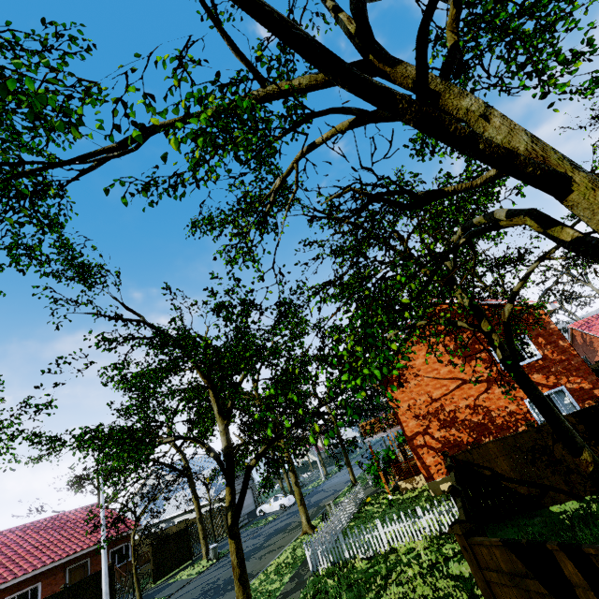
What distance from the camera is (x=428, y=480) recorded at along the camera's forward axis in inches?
646

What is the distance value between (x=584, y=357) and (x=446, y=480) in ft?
130

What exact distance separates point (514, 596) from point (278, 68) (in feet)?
37.8

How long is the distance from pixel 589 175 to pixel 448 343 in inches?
621

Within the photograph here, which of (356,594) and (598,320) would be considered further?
(598,320)

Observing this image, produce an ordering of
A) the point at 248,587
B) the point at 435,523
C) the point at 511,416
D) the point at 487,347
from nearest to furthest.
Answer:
the point at 248,587
the point at 435,523
the point at 511,416
the point at 487,347

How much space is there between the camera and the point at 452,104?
480 centimetres

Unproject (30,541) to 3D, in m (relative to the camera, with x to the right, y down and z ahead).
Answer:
(-20.40, 18.34, 22.70)

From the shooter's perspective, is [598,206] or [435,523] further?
[435,523]

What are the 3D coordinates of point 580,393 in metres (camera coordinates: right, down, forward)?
(14.19, 4.75, 15.11)

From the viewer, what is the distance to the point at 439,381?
1764cm

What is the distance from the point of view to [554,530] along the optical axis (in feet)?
29.1

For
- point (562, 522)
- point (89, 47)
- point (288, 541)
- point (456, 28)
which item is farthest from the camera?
point (288, 541)

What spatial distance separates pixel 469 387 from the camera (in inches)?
669

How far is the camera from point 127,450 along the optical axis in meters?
10.2

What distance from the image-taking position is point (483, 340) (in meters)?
17.4

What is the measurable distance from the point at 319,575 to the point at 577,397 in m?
15.0

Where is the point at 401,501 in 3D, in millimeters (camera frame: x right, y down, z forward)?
(6143, 12090, 17953)

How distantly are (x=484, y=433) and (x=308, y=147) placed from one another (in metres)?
16.9

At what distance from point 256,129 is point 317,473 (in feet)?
199

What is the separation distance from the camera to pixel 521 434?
11305 mm

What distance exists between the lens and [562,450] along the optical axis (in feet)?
35.3

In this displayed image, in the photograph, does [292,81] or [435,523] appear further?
[435,523]
